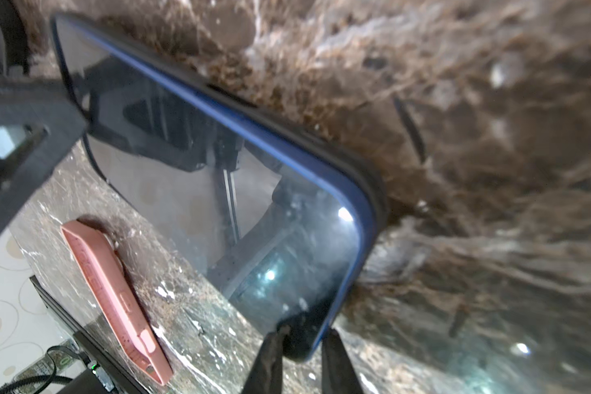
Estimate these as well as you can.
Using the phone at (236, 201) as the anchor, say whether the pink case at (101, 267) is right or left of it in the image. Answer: left
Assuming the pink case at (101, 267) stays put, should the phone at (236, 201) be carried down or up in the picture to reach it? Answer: down
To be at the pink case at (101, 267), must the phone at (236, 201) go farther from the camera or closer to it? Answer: farther
